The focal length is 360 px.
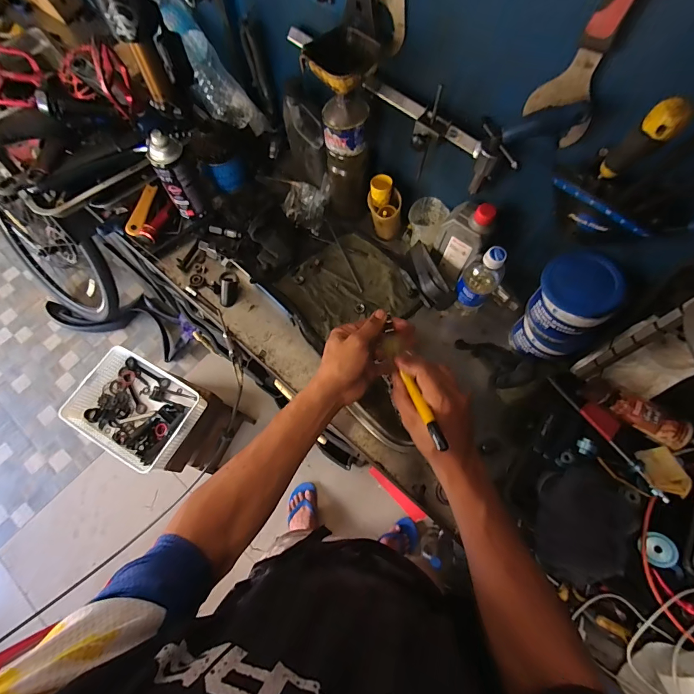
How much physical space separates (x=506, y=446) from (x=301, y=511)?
0.96 metres

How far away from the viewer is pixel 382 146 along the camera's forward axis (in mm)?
668

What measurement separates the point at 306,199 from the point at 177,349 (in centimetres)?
106.5

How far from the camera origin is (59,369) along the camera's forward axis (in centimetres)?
157.9

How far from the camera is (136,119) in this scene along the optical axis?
27.98 inches

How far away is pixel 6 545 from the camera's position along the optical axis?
132.8 centimetres

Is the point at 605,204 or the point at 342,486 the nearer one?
the point at 605,204

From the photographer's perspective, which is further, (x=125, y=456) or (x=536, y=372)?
(x=125, y=456)

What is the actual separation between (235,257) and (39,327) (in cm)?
154.7

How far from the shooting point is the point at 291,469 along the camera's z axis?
0.42m

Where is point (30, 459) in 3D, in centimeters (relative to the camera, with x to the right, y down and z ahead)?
(-125.7, 44.6, 143.2)

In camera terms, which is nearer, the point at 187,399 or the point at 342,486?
the point at 187,399

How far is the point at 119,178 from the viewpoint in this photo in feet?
2.40

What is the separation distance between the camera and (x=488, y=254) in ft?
1.85

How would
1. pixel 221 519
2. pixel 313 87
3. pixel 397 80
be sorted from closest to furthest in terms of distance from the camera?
pixel 221 519 < pixel 397 80 < pixel 313 87

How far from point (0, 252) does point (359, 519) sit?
211.8 centimetres

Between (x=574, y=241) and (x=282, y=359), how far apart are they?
50.4cm

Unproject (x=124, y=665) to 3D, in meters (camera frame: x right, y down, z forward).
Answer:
(-0.134, 0.192, 0.217)

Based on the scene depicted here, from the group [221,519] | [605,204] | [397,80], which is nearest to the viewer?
[221,519]

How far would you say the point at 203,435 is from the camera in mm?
1161

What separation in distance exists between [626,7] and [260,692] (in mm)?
602

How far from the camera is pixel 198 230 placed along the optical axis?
2.507 ft

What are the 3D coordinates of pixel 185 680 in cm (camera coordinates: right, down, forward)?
(-9.6, 19.9, 21.5)
